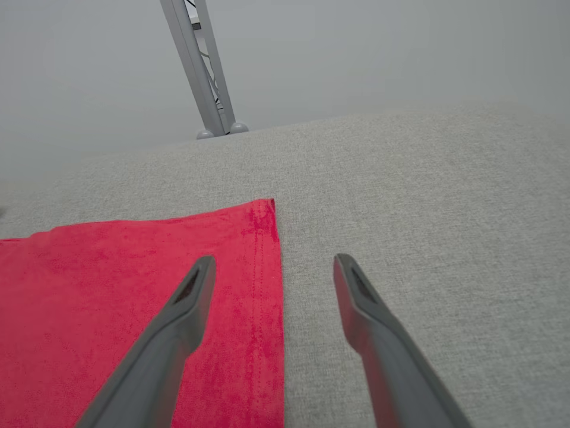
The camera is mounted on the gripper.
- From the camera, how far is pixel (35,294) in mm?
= 185
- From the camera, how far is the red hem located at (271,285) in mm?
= 173
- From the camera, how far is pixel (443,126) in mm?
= 302
